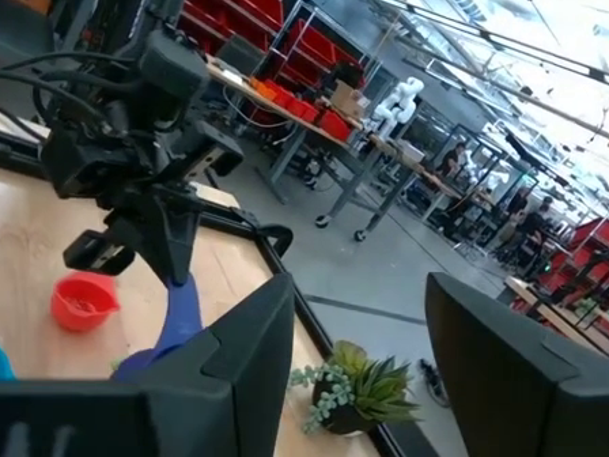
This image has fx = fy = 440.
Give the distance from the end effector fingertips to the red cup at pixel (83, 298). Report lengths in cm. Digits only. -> 42.9
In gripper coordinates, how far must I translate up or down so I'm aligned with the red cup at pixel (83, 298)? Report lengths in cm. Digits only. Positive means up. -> -18.4
